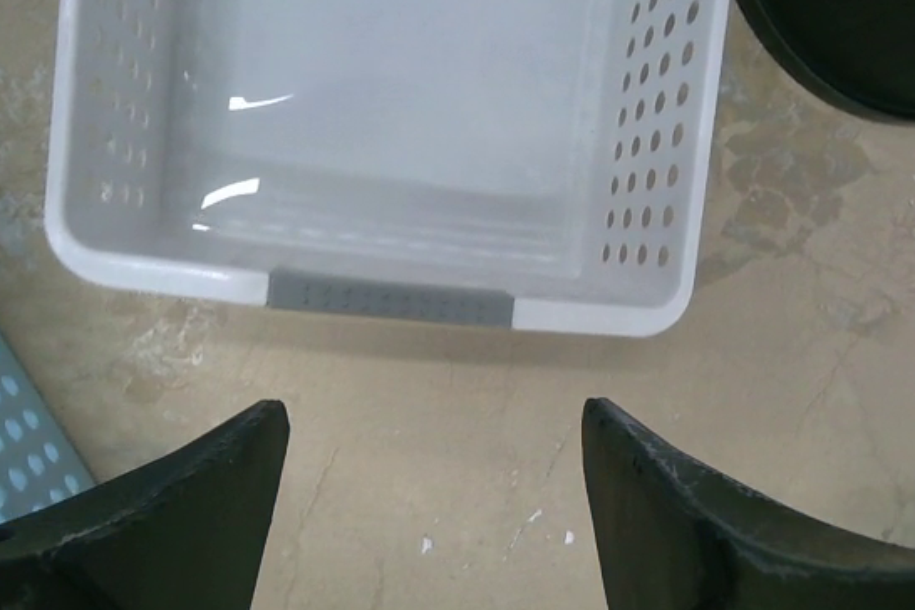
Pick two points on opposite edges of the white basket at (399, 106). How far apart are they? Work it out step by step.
True size ≈ 20.7 cm
Edges: (57, 72), (712, 118)
Size in the image = √((712 - 57)² + (118 - 72)²) = 657 px
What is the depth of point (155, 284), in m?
0.196
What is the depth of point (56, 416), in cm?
27.0
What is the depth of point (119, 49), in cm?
22.2
